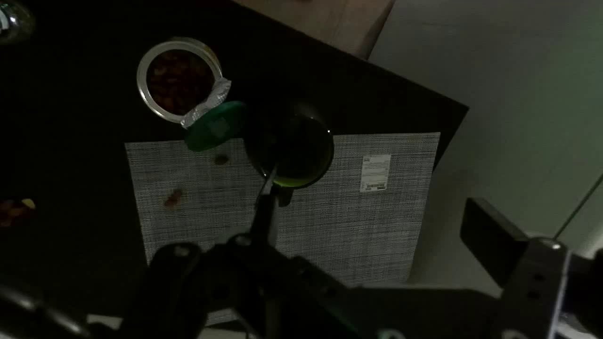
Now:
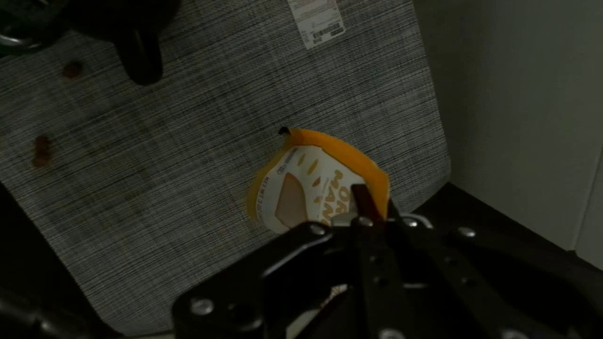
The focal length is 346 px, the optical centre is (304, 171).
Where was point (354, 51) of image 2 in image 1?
[385, 200]
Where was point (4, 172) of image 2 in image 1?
[142, 202]
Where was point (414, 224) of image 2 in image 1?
on the gripper
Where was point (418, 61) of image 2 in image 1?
[417, 217]
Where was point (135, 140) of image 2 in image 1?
[233, 208]
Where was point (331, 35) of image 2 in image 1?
[377, 188]
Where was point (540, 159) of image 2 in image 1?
hidden
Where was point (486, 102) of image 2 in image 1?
[444, 252]
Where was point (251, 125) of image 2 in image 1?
[306, 221]
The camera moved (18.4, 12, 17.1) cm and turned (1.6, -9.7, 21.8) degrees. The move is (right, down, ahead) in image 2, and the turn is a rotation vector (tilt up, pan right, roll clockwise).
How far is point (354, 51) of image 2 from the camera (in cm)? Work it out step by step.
Same point in image 1: (385, 200)
Lens distortion: small
Corrected for the turn = (385, 200) rotated by (-1.6, 9.7, -21.8) degrees = (456, 166)
Parallax in y = 166 - 51 = 115 px
Pixels from centre = 166 - 171 = -5 px
Depth = (focal length · move down - pixels from centre · move ahead) / parallax = (346 · 12 - (-5) · 17.1) / 115 = (4152 - (-85.5)) / 115 = 4237.5 / 115 = 36.8 cm
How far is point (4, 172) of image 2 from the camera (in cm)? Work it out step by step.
Same point in image 1: (142, 202)
Lens distortion: small
Corrected for the turn = (142, 202) rotated by (-1.6, 9.7, -21.8) degrees = (230, 254)
Parallax in x = 230 - 4 = 226 px
Pixels from centre = 230 - 304 = -74 px
Depth = (focal length · move right - pixels from centre · move ahead) / parallax = (346 · 18.4 - (-74) · 17.1) / 226 = (6366.4 - (-1265.4)) / 226 = 7631.8 / 226 = 33.8 cm
